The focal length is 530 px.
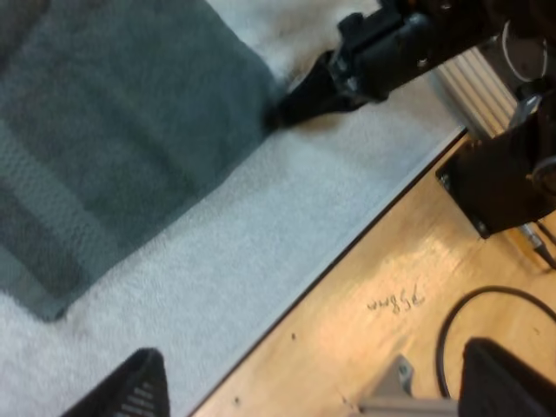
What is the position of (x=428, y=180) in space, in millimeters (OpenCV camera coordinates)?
(145, -39, 548)

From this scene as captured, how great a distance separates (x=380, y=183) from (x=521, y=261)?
0.193 m

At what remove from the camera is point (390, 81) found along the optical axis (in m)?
0.366

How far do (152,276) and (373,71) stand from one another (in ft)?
0.708

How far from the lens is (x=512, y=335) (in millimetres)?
549

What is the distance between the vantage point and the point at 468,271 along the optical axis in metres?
0.542

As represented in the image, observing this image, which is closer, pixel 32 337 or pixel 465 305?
pixel 32 337

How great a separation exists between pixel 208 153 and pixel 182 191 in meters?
0.041

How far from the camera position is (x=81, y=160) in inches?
15.28

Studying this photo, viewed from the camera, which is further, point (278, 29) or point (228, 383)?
point (278, 29)

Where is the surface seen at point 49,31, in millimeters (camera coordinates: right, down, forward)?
(-178, -139, 397)

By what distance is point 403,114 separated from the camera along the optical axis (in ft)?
1.829

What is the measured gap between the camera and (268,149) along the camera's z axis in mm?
467

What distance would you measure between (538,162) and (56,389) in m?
0.396

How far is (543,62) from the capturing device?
692 millimetres

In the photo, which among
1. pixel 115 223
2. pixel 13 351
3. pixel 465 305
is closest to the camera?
pixel 13 351

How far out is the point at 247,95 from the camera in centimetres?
46.9

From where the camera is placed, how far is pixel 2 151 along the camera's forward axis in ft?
1.197

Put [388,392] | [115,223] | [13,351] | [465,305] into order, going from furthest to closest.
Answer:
1. [465,305]
2. [388,392]
3. [115,223]
4. [13,351]

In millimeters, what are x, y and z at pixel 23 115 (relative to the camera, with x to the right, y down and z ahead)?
(-187, -72, 377)

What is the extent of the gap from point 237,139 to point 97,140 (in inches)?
4.49

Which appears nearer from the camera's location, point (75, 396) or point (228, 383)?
point (75, 396)

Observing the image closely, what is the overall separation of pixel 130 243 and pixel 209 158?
9.7cm
